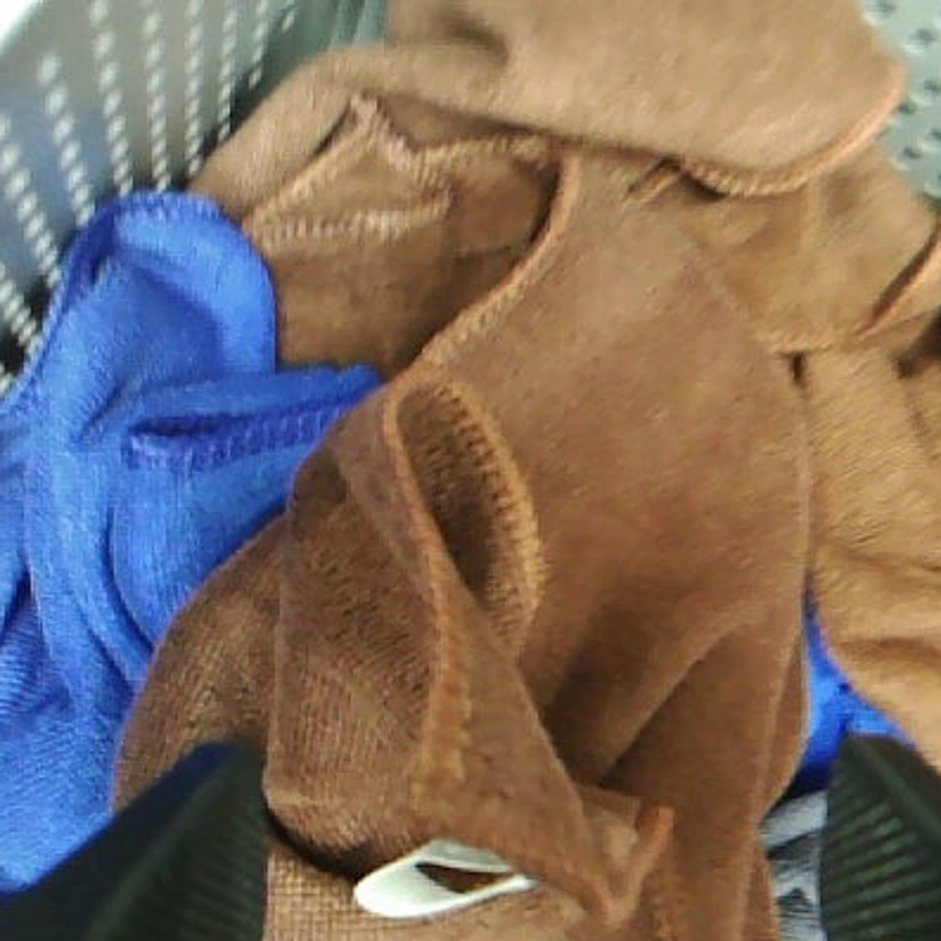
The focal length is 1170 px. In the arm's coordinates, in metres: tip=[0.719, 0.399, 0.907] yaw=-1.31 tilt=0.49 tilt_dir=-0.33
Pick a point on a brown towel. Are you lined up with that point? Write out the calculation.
Brown towel: pixel (589, 645)
Spot straight below the gripper: (531, 817)
Gap right in the image ≈ 0.036 m
Gap up in the image ≈ 0.011 m
Image right, in the arm's axes = (cos(yaw), sin(yaw)) = (cos(-1.31), sin(-1.31)) = (0.258, -0.966)
Image up, in the arm's axes = (-sin(yaw), cos(yaw)) = (0.966, 0.258)
Move = gap right × image right + gap up × image up = 0.036 × (0.258, -0.966) + 0.011 × (0.966, 0.258) = (0.020, -0.032) m
New position = tip + move = (0.719, 0.399) + (0.020, -0.032) = (0.739, 0.367) m
Distance to move = √(0.020² + (-0.032)²) = 0.038 m
Lined up (within 0.02 m)? 0.038 ≥ 0.02, so no
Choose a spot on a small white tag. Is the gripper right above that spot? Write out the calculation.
Small white tag: pixel (394, 890)
Spot straight below the gripper: (531, 817)
Gap right in the image ≈ -0.006 m
Gap up in the image ≈ -0.019 m
Image right, in the arm's axes = (cos(yaw), sin(yaw)) = (cos(-1.31), sin(-1.31)) = (0.258, -0.966)
Image up, in the arm's axes = (-sin(yaw), cos(yaw)) = (0.966, 0.258)
Move = gap right × image right + gap up × image up = -0.006 × (0.258, -0.966) + (-0.019) × (0.966, 0.258) = (-0.020, 0.001) m
New position = tip + move = (0.719, 0.399) + (-0.020, 0.001) = (0.699, 0.400) m
Distance to move = √((-0.020)² + 0.001²) = 0.02002 m
Lined up (within 0.02 m)? 0.02002 ≥ 0.02, so no
